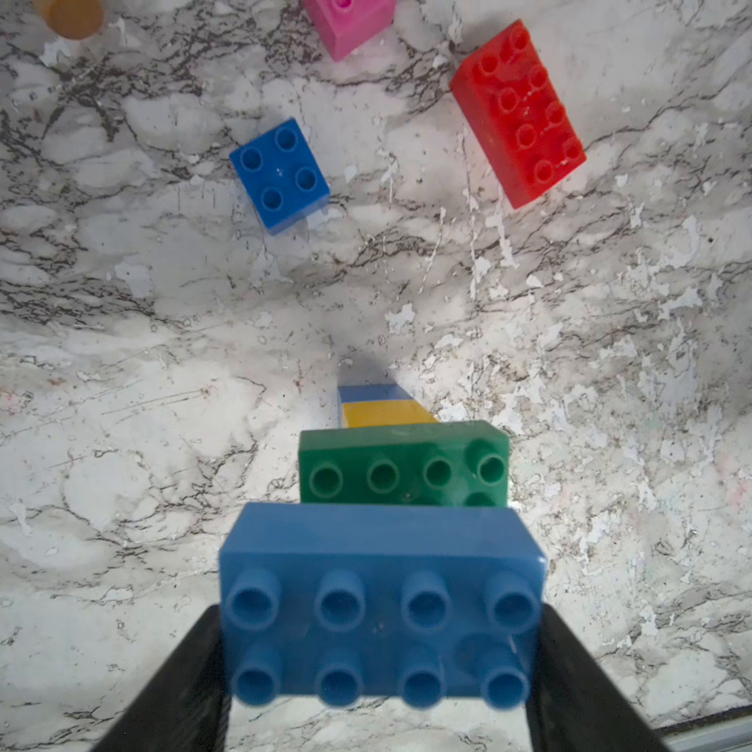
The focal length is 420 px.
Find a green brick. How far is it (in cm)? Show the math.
Pixel: (423, 463)
Endpoints: (298, 461), (507, 464)
Size in the image = sqrt((507 - 298)**2 + (464 - 461)**2) = 209 px
Actual size ~ 5.5 cm
Depth = focal length * actual size / size in the image = 420 * 5.5 / 209 = 11.1 cm
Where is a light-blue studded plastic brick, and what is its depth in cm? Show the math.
Pixel: (378, 601)
Endpoints: (221, 602), (540, 610)
Size in the image = sqrt((540 - 221)**2 + (610 - 602)**2) = 319 px
Actual size ~ 5.1 cm
Depth = focal length * actual size / size in the image = 420 * 5.1 / 319 = 6.7 cm
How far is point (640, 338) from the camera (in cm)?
23.4
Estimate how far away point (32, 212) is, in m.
0.186
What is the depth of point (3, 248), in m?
0.187
